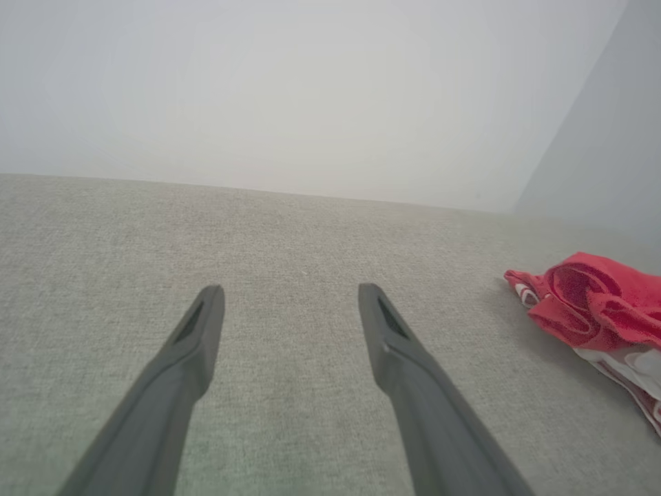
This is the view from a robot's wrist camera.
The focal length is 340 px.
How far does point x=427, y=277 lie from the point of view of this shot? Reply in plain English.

Point x=427, y=277 has a depth from the camera of 280 mm.

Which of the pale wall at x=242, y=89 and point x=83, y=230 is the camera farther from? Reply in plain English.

Between the pale wall at x=242, y=89 and point x=83, y=230, the more distant from the lens is the pale wall at x=242, y=89.

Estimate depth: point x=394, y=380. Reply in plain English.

In this image, the depth of point x=394, y=380 is roughly 79 mm.

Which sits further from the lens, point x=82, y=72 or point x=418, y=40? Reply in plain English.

Of the pair point x=418, y=40 and point x=82, y=72, the one farther out is point x=418, y=40.

